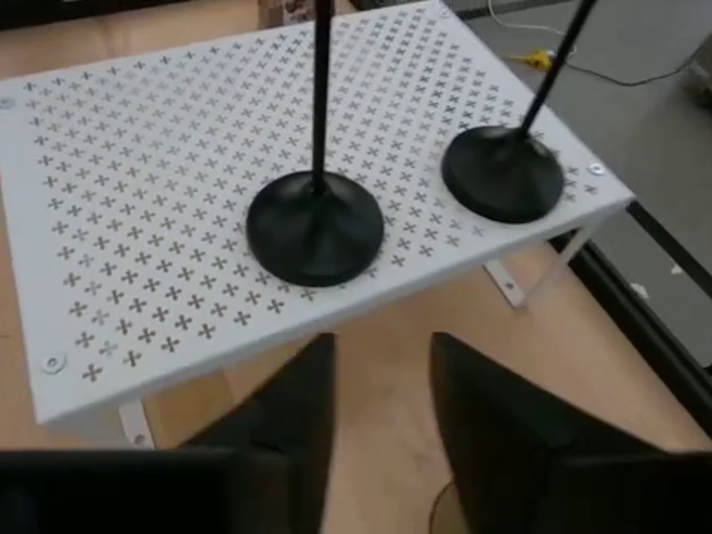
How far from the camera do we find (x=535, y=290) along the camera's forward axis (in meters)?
0.370

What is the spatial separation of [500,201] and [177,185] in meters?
0.168

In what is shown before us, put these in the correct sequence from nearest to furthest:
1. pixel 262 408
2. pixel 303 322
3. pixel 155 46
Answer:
pixel 262 408, pixel 303 322, pixel 155 46

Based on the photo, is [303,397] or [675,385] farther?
[675,385]

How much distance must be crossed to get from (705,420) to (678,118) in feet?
7.047

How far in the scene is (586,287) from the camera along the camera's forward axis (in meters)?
0.418

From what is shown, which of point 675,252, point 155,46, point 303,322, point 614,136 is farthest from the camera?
point 614,136

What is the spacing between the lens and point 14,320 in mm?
332

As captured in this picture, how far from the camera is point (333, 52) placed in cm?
32.5

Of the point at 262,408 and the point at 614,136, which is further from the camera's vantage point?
the point at 614,136

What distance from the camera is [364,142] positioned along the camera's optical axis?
282 millimetres

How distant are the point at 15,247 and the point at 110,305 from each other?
57 mm

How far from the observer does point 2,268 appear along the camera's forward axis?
353 millimetres

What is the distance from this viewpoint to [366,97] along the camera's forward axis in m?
0.304

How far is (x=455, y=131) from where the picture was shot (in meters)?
0.296

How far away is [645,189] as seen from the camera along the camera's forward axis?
1.784 metres

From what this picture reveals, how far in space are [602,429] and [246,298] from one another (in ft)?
0.567

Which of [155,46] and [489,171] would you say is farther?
[155,46]

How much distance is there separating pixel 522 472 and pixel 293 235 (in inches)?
6.65

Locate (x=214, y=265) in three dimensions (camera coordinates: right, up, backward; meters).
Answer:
(-0.067, 0.001, -0.224)

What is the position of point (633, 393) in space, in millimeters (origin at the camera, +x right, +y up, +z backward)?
(207, -94, -367)

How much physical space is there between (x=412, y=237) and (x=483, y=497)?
178mm

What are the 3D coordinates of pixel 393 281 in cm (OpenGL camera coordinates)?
(1.7, -0.7, -23.1)
